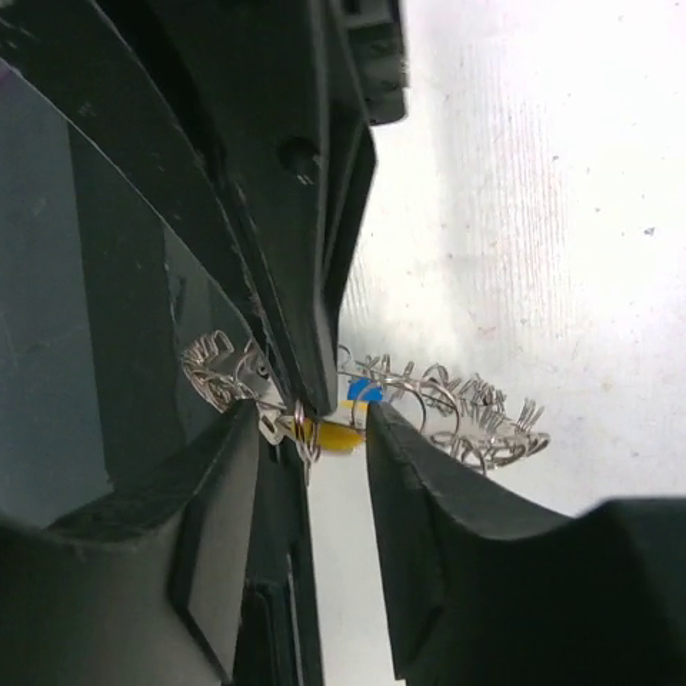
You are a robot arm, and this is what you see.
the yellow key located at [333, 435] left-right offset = Right: 7 millimetres
